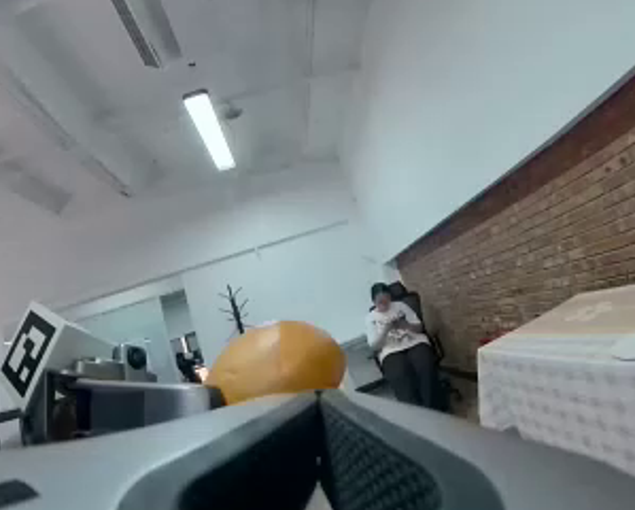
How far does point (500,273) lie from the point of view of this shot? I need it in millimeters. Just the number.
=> 2018
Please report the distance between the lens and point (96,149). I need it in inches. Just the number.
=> 118
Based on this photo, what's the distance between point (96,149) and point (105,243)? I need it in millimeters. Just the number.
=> 1534
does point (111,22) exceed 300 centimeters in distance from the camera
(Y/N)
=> N.
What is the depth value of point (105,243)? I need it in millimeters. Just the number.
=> 4023
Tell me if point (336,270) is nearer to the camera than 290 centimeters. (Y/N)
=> N.
